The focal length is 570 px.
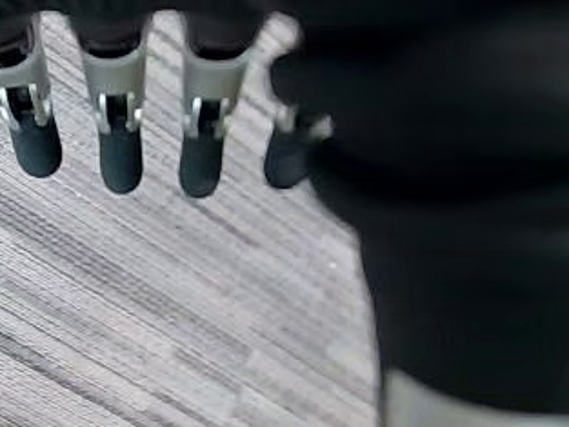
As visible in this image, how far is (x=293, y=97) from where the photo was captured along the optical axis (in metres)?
0.064

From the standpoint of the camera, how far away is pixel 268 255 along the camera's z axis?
698mm

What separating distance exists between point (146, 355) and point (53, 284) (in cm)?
12.2

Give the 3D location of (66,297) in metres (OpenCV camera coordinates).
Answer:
(-0.219, 0.085, 0.554)

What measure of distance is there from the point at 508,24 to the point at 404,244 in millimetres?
20

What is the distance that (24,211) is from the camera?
554 mm

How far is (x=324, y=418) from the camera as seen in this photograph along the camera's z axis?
0.681 m

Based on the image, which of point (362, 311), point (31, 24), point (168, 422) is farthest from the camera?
point (362, 311)

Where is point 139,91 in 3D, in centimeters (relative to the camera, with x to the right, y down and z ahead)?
(-3.9, -3.3, 15.8)

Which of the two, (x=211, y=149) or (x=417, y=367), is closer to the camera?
(x=417, y=367)

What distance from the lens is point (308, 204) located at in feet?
2.464

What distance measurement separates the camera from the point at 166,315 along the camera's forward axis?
60.7 centimetres

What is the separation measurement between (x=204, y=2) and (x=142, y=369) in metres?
0.546

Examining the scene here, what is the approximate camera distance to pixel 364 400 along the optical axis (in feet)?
2.366

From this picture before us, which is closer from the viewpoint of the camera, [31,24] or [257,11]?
[257,11]

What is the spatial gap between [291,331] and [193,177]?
1.759 ft

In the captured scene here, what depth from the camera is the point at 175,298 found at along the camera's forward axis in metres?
0.618

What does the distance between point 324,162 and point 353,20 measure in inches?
0.57

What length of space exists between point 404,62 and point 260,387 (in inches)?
24.92

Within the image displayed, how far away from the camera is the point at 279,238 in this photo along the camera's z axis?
713mm

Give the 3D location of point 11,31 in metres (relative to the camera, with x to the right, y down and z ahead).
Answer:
(-0.054, -0.036, 0.112)

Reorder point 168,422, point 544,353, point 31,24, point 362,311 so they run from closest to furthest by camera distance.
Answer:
point 544,353
point 31,24
point 168,422
point 362,311

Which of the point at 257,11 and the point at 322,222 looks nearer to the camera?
the point at 257,11
